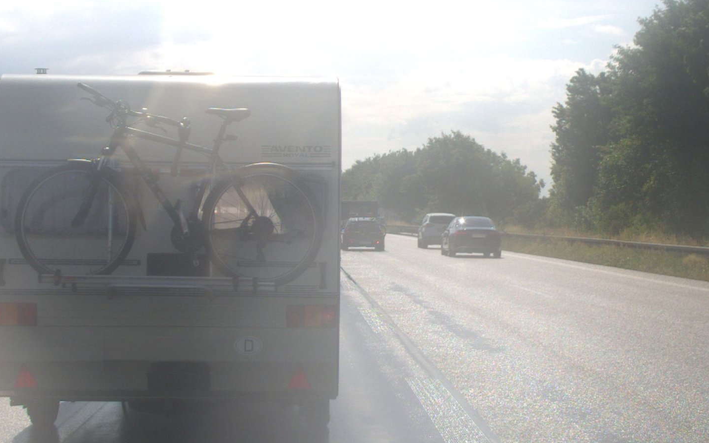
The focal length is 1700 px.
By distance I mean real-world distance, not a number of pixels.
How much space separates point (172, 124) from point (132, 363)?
1424 millimetres

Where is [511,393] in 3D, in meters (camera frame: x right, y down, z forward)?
(1.34, 1.45, 14.49)

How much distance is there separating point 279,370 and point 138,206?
1.28 m

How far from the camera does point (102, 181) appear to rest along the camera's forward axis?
9.79m

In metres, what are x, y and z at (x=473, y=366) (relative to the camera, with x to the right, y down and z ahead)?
(1.18, 1.44, 16.97)

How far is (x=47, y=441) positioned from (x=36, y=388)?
315mm

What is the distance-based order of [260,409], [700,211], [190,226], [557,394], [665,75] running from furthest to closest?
1. [665,75]
2. [700,211]
3. [557,394]
4. [260,409]
5. [190,226]

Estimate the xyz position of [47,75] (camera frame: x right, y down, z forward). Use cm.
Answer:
(-208, -98, 1151)

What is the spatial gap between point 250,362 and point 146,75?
2.11 m

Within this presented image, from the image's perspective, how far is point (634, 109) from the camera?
72680 millimetres

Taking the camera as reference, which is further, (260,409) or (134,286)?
(260,409)

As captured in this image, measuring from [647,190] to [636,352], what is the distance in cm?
5416

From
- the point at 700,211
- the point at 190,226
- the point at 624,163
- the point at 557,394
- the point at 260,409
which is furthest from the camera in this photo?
the point at 624,163

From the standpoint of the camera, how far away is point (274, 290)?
381 inches

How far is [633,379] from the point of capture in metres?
16.0

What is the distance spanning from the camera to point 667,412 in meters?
13.1

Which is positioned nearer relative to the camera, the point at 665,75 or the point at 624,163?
the point at 665,75

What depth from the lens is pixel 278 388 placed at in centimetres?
1006

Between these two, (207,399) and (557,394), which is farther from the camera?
(557,394)

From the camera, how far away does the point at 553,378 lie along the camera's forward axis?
15.9 m

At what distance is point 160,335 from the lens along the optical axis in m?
9.95

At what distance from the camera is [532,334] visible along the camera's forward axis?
21.4 metres

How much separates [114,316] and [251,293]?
2.94ft
